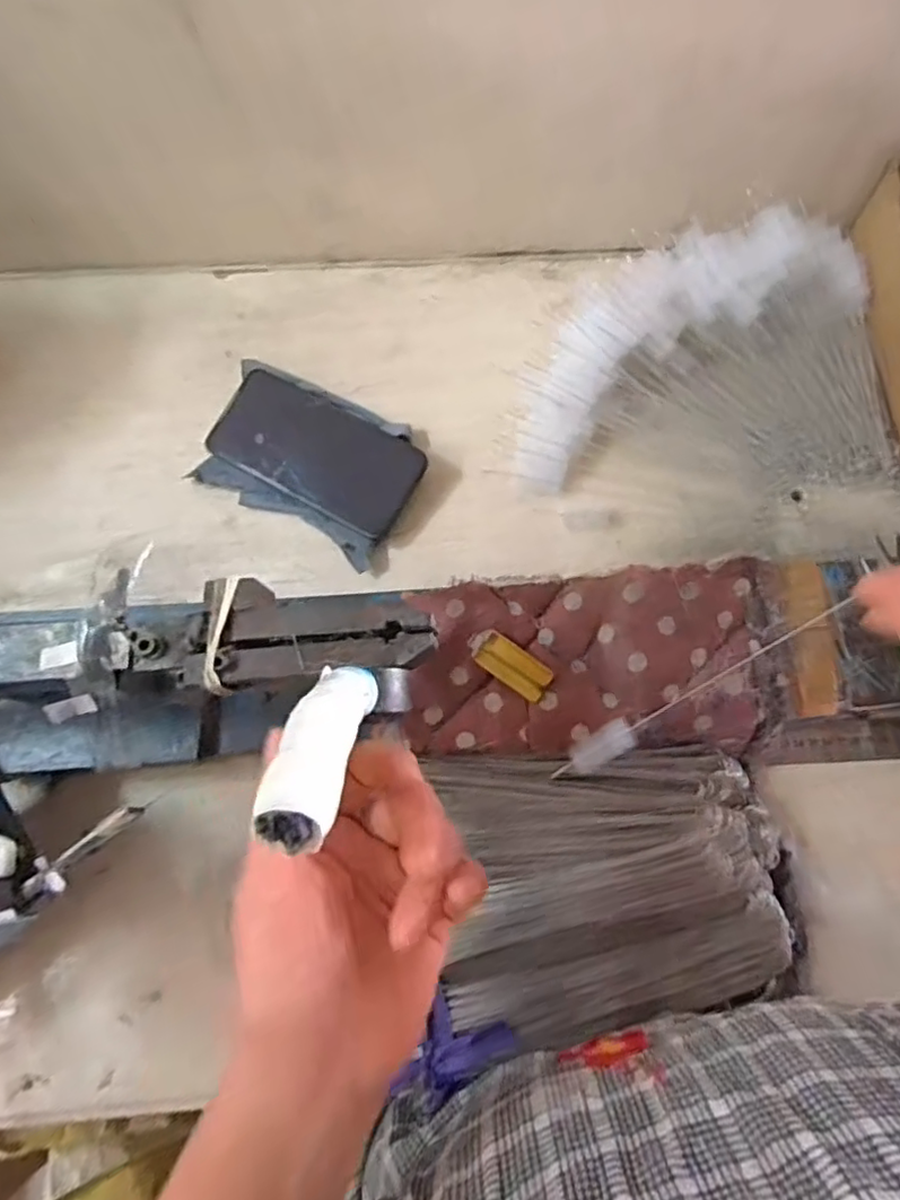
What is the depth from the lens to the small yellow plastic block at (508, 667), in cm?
42.3
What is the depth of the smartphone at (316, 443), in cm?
52.0
